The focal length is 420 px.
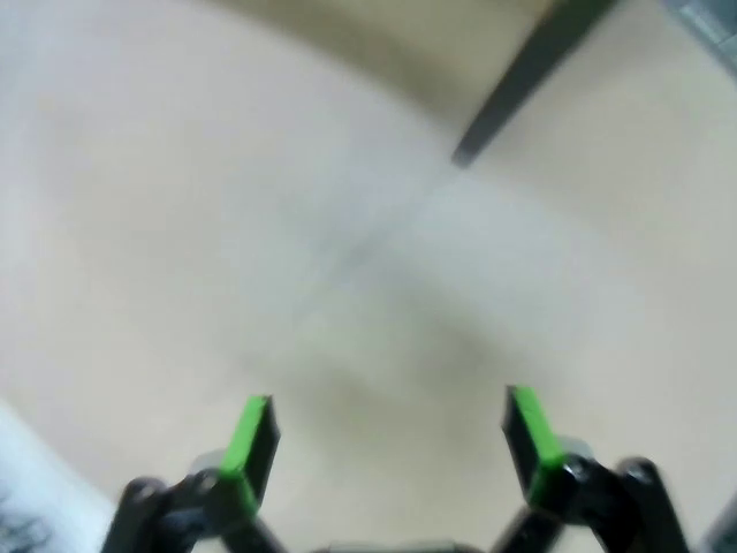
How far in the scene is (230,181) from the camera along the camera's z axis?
0.783ft

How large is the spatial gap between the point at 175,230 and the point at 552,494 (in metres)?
0.24

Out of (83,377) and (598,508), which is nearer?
(598,508)

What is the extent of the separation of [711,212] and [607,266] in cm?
10.7

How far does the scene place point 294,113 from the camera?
0.766 ft

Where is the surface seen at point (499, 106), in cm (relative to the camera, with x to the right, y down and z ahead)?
(8.0, -10.9, 22.9)

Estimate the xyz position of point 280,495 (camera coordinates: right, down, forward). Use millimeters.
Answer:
(-61, 146, 257)

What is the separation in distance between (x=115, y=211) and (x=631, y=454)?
403mm

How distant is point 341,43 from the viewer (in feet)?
0.75

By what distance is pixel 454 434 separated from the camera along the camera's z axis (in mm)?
246

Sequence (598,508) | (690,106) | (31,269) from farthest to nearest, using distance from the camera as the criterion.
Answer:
1. (31,269)
2. (690,106)
3. (598,508)

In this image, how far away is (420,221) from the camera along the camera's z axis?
23.6cm

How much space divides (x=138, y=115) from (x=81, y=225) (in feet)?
0.29

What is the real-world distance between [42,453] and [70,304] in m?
0.16

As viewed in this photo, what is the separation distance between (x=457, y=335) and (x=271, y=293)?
11.4cm

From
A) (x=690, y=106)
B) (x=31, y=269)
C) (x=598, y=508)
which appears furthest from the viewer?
(x=31, y=269)

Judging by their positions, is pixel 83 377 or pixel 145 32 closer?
pixel 145 32

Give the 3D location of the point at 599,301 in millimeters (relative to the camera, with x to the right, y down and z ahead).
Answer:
(146, 10, 235)

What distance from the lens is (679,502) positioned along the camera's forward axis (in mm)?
242

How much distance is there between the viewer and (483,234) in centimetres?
23.5

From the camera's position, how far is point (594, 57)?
223mm

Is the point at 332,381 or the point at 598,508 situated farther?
the point at 332,381

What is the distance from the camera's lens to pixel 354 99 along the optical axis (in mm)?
232
